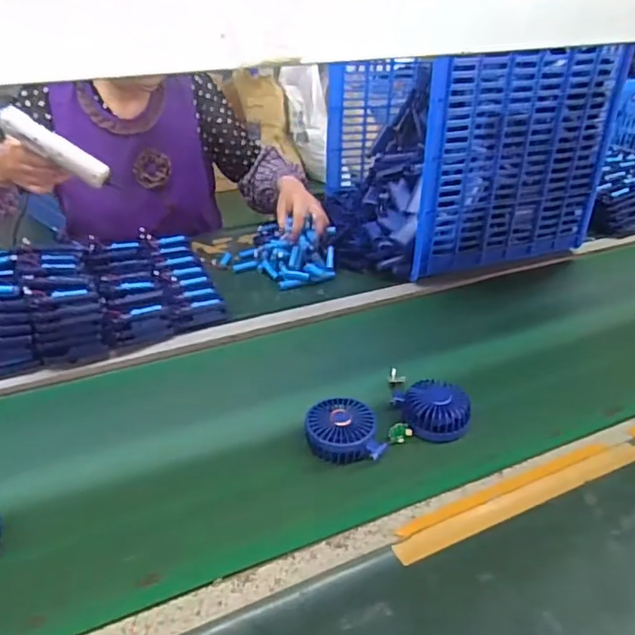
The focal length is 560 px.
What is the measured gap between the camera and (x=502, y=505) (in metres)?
0.62

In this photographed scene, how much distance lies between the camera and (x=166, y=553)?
0.61 m

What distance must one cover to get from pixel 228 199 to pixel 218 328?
124.0 cm

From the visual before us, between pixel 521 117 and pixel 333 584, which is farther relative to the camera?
pixel 521 117

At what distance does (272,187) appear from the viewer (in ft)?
3.81

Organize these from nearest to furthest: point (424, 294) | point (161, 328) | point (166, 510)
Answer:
point (166, 510) < point (161, 328) < point (424, 294)

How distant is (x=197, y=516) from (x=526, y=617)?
1.166ft

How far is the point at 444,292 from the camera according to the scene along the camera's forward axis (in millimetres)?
1034

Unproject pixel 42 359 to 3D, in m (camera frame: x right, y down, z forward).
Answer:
(-0.398, 0.061, 0.817)

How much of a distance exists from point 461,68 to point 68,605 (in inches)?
33.99

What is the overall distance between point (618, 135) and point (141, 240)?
1.35 metres

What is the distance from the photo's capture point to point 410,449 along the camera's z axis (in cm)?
71.8

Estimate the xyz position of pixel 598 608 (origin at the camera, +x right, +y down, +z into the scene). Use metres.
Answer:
(0.269, 0.278, 0.546)

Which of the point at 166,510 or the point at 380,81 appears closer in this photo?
the point at 166,510

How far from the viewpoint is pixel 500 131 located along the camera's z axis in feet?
3.06

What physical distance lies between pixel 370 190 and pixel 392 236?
20.1cm

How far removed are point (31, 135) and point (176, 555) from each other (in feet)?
2.07

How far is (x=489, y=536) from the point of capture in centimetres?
60.0

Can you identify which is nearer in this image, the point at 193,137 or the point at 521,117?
the point at 521,117

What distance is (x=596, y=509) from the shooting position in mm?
628

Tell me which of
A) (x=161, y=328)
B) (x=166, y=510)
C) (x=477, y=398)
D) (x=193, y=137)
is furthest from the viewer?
(x=193, y=137)

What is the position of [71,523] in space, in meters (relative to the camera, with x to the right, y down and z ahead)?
(-0.261, 0.218, 0.601)

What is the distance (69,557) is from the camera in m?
0.58
